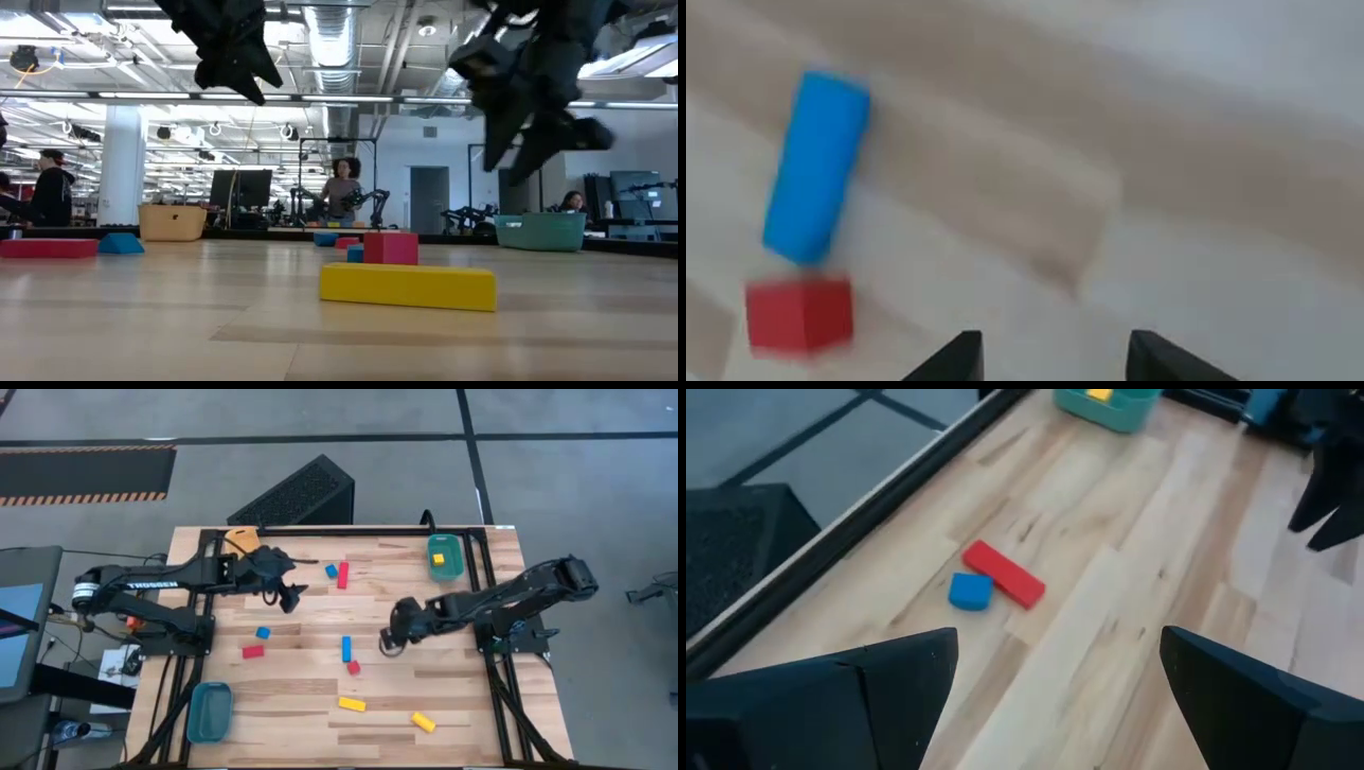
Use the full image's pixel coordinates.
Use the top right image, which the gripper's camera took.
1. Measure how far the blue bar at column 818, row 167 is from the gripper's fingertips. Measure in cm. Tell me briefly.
The blue bar at column 818, row 167 sits 14.6 cm from the gripper's fingertips.
